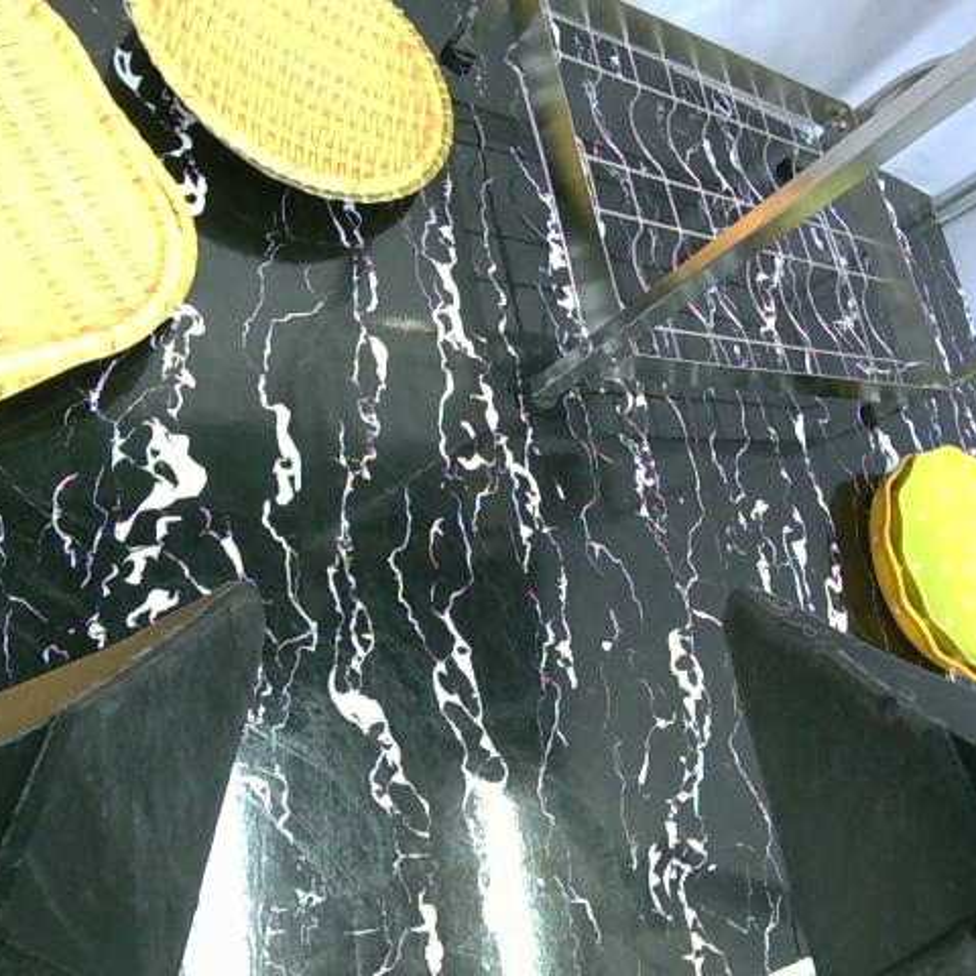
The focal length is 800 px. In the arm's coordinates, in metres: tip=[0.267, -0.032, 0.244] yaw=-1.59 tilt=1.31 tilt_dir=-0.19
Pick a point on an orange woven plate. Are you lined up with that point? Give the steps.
Orange woven plate: at (25, 232)
Going straight down, the gripper lands at: (204, 722)
Error right in the picture ≈ -0.109 m
Error up in the picture ≈ 0.187 m
Picture right, in the arm's axes = (cos(yaw), sin(yaw)) = (cos(-1.59), sin(-1.59)) = (-0.019, -1.000)
Picture up, in the arm's axes = (-sin(yaw), cos(yaw)) = (1.000, -0.019)
Move = error right × picture right + error up × picture up = -0.109 × (-0.019, -1.000) + 0.187 × (1.000, -0.019) = (0.189, 0.105) m
Target = tip + move = (0.267, -0.032) + (0.189, 0.105) = (0.456, 0.073) m
Distance to move = √(0.189² + 0.105²) = 0.216 m
Lined up (within 0.02 m)? 0.216 ≥ 0.02, so no
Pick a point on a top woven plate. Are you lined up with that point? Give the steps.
Top woven plate: at (324, 90)
Going straight down, the gripper lands at: (204, 722)
Error right in the picture ≈ 0.006 m
Error up in the picture ≈ 0.346 m
Picture right, in the arm's axes = (cos(yaw), sin(yaw)) = (cos(-1.59), sin(-1.59)) = (-0.019, -1.000)
Picture up, in the arm's axes = (-sin(yaw), cos(yaw)) = (1.000, -0.019)
Move = error right × picture right + error up × picture up = 0.006 × (-0.019, -1.000) + 0.346 × (1.000, -0.019) = (0.346, -0.013) m
Target = tip + move = (0.267, -0.032) + (0.346, -0.013) = (0.613, -0.045) m
Distance to move = √(0.346² + (-0.013)²) = 0.346 m
Lined up (within 0.02 m)? 0.346 ≥ 0.02, so no
